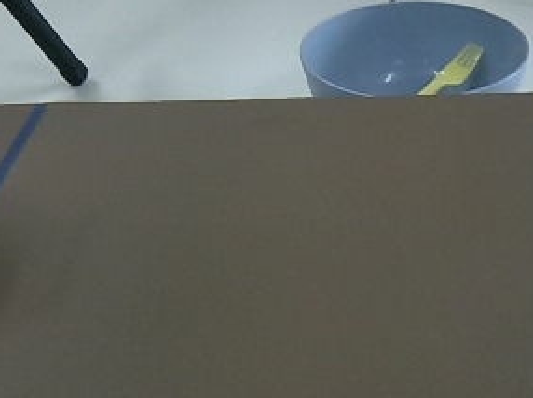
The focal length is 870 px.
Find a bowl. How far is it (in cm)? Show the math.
Location: (373, 51)
Edges: (300, 49), (528, 49)
Span in the image = 528 − 300 = 228 px
Real span ≈ 19.5 cm
Depth = focal length × real span / span in the image = 870 × 19.5 / 228 = 74.4 cm
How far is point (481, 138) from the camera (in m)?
0.609
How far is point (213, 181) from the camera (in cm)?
58.1
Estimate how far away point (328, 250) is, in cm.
51.7
